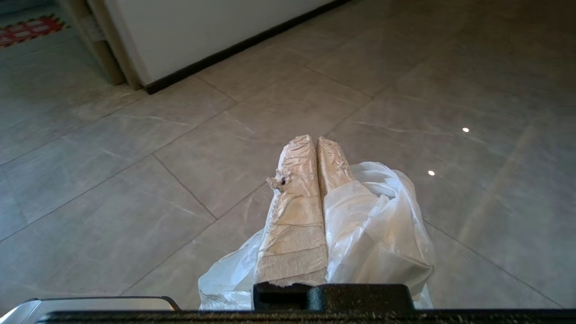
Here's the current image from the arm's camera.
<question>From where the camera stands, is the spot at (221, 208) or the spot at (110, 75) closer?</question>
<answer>the spot at (221, 208)</answer>
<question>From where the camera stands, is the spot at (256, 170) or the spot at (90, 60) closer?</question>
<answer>the spot at (256, 170)</answer>
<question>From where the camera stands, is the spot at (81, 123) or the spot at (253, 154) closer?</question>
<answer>the spot at (253, 154)</answer>
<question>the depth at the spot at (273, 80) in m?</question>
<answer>1.40 m</answer>
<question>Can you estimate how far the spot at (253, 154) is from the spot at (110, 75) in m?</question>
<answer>0.86 m</answer>
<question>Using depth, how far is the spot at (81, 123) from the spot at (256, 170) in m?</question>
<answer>0.83 m</answer>
